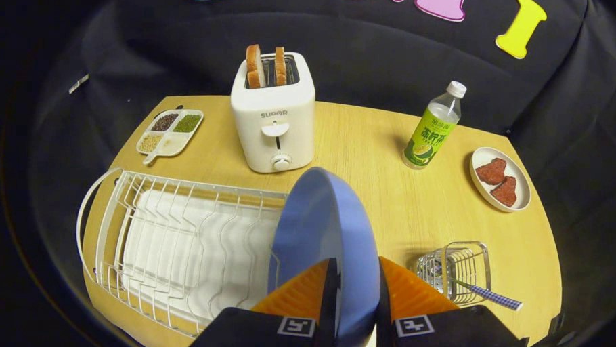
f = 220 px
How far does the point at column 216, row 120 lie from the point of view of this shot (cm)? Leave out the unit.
47
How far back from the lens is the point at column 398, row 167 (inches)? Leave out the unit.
16
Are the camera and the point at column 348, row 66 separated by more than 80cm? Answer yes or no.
No.
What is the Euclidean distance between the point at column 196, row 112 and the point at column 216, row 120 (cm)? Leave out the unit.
6
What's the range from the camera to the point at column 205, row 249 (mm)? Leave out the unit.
287
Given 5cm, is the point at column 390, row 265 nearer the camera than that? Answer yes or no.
No.
